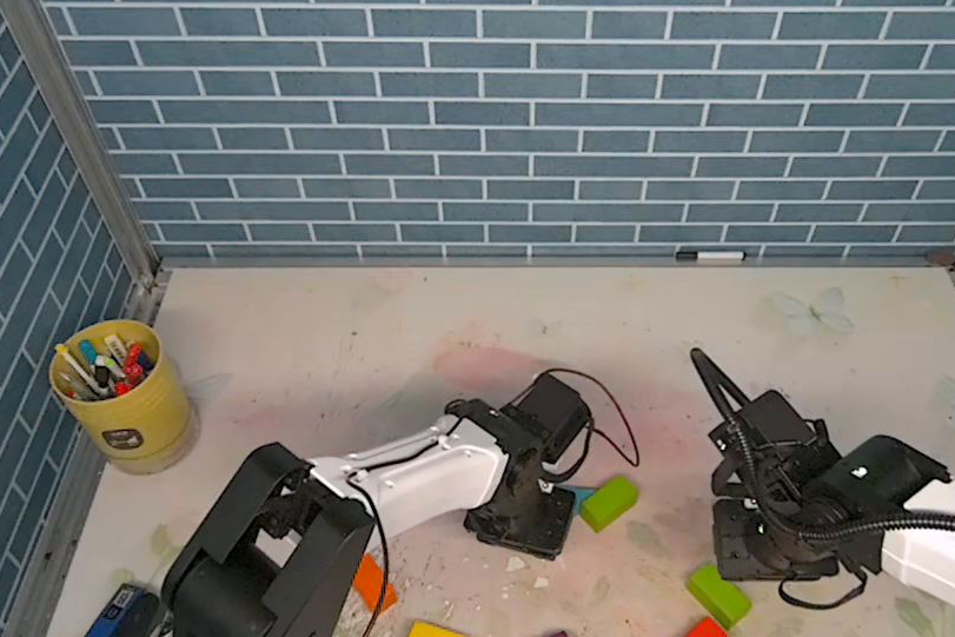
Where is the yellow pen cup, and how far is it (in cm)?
(113, 375), 97.7 cm
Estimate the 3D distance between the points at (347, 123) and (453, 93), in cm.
14.5
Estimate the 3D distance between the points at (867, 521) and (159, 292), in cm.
101.4
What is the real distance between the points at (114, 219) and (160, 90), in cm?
22.7
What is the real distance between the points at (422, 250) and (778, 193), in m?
0.509
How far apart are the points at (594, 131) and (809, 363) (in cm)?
41.5
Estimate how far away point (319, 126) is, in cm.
109.9
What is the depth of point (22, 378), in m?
0.979
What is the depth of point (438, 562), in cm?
94.6
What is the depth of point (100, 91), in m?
1.058
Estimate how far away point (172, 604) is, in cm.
53.2
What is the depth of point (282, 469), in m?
0.536
